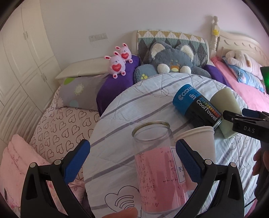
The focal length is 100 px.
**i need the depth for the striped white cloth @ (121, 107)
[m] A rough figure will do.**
About 0.26m

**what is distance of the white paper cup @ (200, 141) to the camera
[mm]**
About 120mm

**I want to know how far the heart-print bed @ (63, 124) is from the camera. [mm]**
About 807mm

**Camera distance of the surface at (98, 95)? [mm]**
About 570mm

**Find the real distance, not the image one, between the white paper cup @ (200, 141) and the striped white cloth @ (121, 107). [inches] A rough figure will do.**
About 8in

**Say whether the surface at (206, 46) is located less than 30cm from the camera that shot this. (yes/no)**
No

